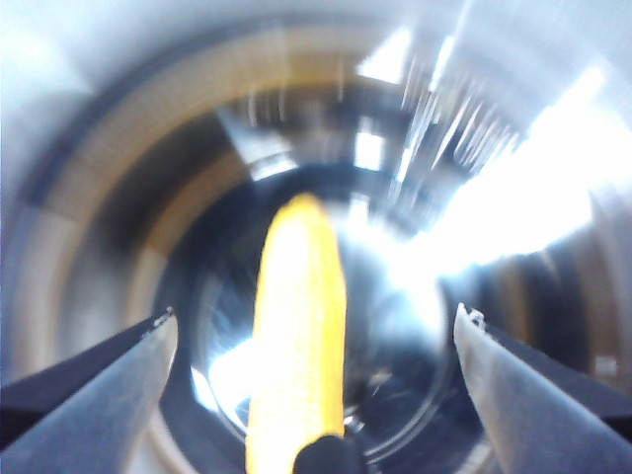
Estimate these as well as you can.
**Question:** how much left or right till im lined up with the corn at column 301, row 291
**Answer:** 0.9 centimetres to the left

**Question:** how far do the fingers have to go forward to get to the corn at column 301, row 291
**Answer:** 5.0 centimetres

